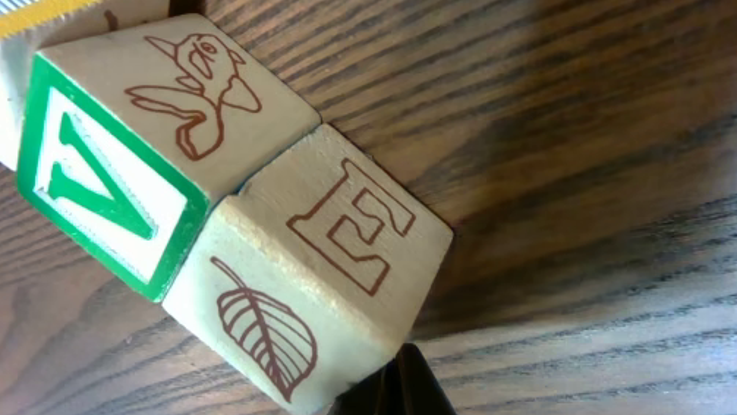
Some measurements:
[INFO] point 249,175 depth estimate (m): 0.068
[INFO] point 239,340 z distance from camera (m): 0.075
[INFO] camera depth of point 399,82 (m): 0.076
